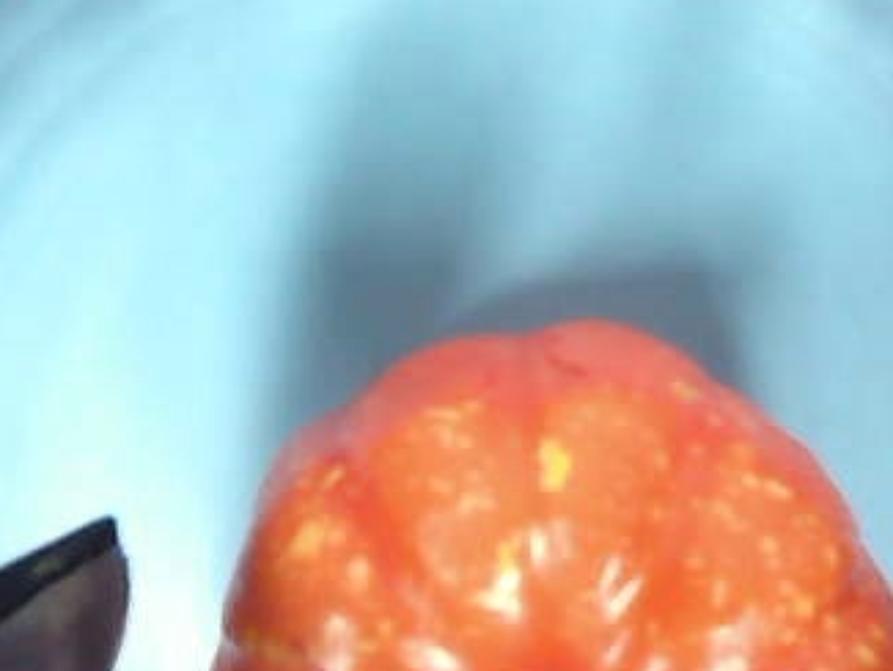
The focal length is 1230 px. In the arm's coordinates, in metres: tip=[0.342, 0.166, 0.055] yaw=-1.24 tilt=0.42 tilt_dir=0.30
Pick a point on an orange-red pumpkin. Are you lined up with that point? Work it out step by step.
Orange-red pumpkin: at (561, 647)
Spot straight below the gripper: (565, 552)
Gap right in the image ≈ 0.000 m
Gap up in the image ≈ -0.007 m
Image right, in the arm's axes = (cos(yaw), sin(yaw)) = (cos(-1.24), sin(-1.24)) = (0.325, -0.946)
Image up, in the arm's axes = (-sin(yaw), cos(yaw)) = (0.946, 0.325)
Move = gap right × image right + gap up × image up = 0.000 × (0.325, -0.946) + (-0.007) × (0.946, 0.325) = (-0.007, -0.002) m
New position = tip + move = (0.342, 0.166) + (-0.007, -0.002) = (0.335, 0.164) m
Distance to move = √((-0.007)² + (-0.002)²) = 0.007 m
Lined up (within 0.02 m)? 0.007 < 0.02, so yes
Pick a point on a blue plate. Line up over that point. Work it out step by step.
Blue plate: at (490, 15)
Spot straight below the gripper: (565, 552)
Gap right in the image ≈ -0.011 m
Gap up in the image ≈ 0.069 m
Image right, in the arm's axes = (cos(yaw), sin(yaw)) = (cos(-1.24), sin(-1.24)) = (0.325, -0.946)
Image up, in the arm's axes = (-sin(yaw), cos(yaw)) = (0.946, 0.325)
Move = gap right × image right + gap up × image up = -0.011 × (0.325, -0.946) + 0.069 × (0.946, 0.325) = (0.062, 0.033) m
New position = tip + move = (0.342, 0.166) + (0.062, 0.033) = (0.404, 0.199) m
Distance to move = √(0.062² + 0.033²) = 0.070 m
Lined up to begin with (within 0.02 m)? 0.070 ≥ 0.02, so no
